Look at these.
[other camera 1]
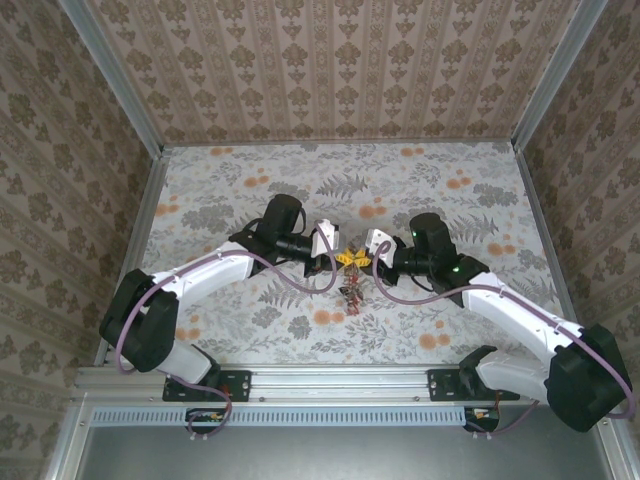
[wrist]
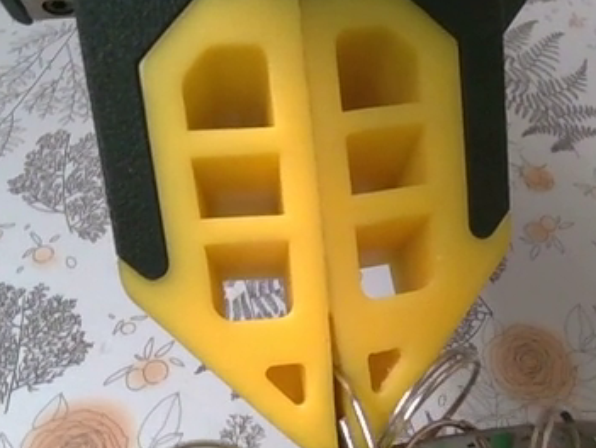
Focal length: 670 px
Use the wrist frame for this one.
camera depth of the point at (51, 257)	0.32 meters
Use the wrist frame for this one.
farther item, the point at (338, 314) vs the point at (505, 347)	The point at (505, 347)
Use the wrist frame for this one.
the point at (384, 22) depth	0.08 meters
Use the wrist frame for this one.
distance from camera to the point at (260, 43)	0.08 meters
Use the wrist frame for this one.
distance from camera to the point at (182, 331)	0.09 meters
